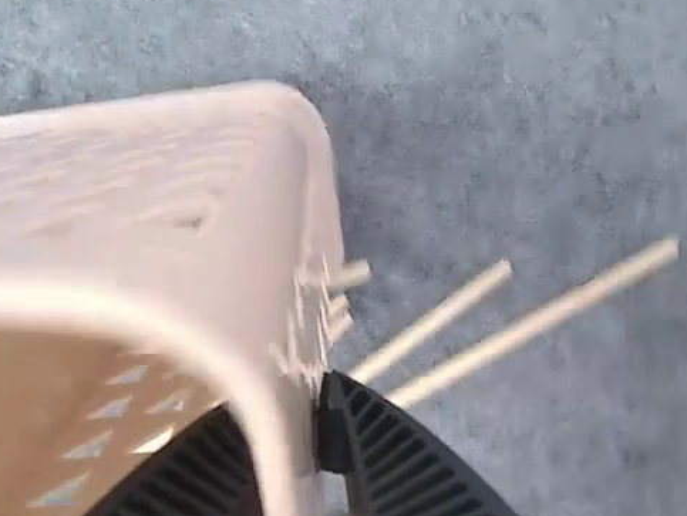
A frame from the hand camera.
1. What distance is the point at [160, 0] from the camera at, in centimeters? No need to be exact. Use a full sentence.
The camera sees the point at [160, 0] at a depth of 24cm.
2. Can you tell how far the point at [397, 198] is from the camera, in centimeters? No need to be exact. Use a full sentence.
The point at [397, 198] is at a depth of 24cm.
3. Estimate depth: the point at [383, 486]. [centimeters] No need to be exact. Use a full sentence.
Relative to the camera, the point at [383, 486] sits at a depth of 10cm.
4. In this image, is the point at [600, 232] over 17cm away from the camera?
Yes
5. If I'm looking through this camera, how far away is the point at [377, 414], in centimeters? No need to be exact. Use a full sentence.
The estimated depth of the point at [377, 414] from the camera is 12cm.
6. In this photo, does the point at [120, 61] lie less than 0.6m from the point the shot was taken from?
Yes
